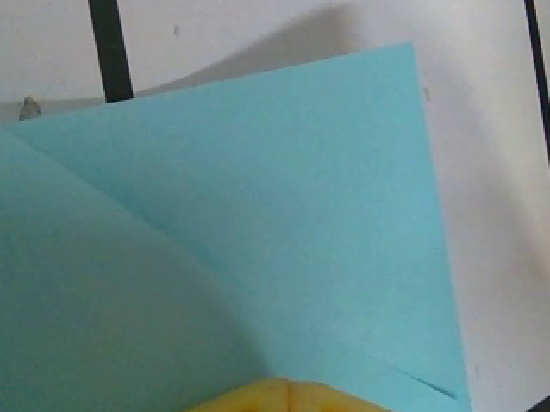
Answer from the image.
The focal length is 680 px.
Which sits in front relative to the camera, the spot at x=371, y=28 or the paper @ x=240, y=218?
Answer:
the paper @ x=240, y=218
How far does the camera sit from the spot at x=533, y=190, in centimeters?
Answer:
14.4 cm
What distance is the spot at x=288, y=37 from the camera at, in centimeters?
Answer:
10.4 cm
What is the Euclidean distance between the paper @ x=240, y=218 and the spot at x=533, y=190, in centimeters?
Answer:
7.7 cm
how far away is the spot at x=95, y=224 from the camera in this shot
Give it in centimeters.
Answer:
8.1 cm
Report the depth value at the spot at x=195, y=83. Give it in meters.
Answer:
0.093 m
